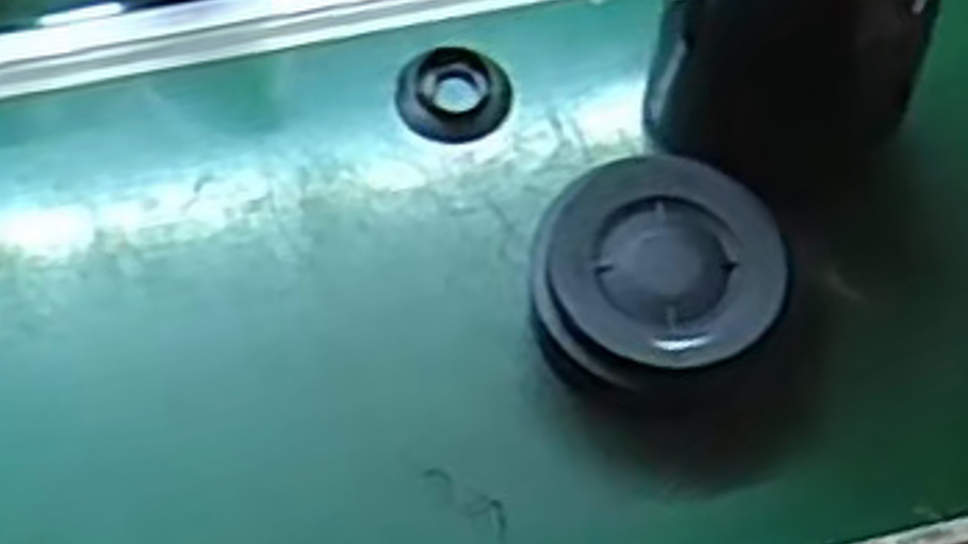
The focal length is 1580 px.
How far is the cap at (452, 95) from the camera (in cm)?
82.7
